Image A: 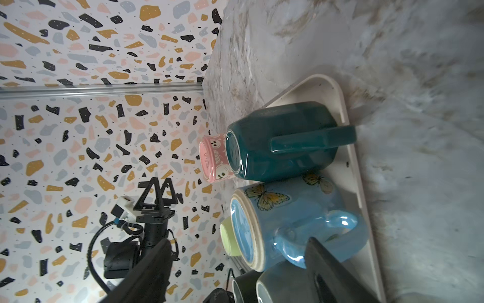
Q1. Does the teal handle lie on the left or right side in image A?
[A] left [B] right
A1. [B]

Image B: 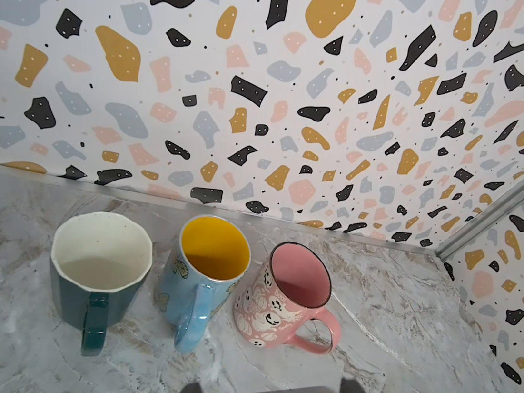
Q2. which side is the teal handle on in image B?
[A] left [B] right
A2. [A]

